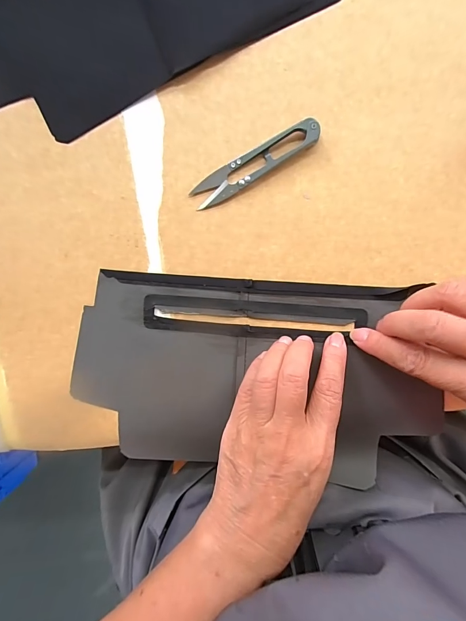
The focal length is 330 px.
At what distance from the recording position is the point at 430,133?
0.774 ft

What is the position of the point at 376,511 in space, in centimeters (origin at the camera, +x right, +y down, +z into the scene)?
(10.9, 15.3, 25.2)

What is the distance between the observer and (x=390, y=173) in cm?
24.2

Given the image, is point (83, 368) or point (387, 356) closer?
point (387, 356)

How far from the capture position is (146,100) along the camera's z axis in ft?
0.838

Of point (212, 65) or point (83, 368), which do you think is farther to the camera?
point (83, 368)

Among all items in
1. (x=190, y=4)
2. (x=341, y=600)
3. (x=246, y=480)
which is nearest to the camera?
(x=341, y=600)

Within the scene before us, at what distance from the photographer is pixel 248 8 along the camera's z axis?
9.29 inches

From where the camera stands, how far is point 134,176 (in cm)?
26.3

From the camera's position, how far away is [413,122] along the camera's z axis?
0.236m

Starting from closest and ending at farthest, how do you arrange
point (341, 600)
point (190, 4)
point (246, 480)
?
1. point (341, 600)
2. point (246, 480)
3. point (190, 4)

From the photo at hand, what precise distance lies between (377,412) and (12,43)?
0.410 m

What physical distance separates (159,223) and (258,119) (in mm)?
108

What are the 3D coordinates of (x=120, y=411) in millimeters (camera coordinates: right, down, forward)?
(-97, 88, 286)

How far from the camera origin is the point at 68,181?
0.892 feet

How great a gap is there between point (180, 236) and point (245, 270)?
58mm

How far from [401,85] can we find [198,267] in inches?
7.71

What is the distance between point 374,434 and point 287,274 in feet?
0.488

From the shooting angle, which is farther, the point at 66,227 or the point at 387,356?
the point at 66,227

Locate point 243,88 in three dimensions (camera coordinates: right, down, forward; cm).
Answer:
(0.8, -16.6, 24.8)

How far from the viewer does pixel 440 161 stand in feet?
0.781

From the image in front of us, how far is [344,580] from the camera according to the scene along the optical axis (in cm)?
16.9

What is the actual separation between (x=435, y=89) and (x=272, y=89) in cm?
11.4
